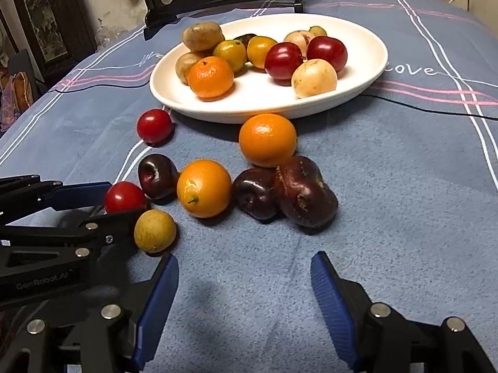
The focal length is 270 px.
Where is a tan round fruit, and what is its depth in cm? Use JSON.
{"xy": [155, 228], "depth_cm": 15.1}
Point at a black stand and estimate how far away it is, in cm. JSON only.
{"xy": [160, 14], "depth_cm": 53.8}
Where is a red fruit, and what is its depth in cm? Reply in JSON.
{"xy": [327, 48], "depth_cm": 22.4}
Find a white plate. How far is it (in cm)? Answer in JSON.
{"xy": [253, 94], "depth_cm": 25.0}
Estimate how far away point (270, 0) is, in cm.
54.4
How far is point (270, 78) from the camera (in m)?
0.26
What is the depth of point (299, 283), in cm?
13.3
